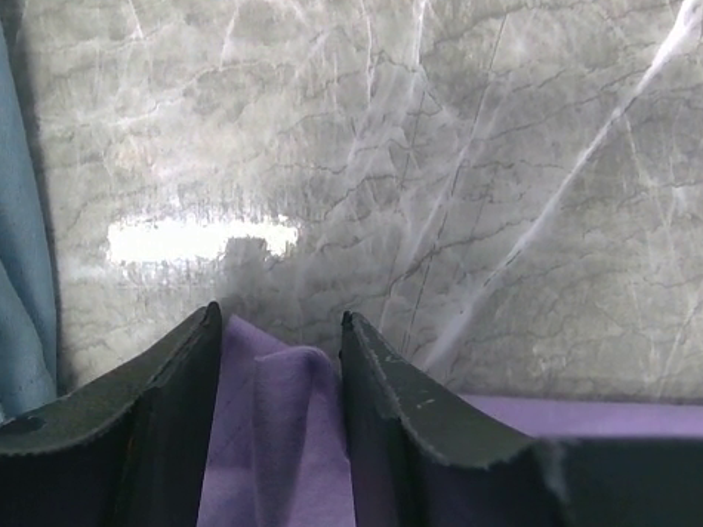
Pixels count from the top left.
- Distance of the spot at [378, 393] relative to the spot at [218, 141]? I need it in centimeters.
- 8.6 centimeters
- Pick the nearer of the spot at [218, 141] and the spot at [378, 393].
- The spot at [378, 393]
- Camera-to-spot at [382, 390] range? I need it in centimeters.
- 9.3 centimeters
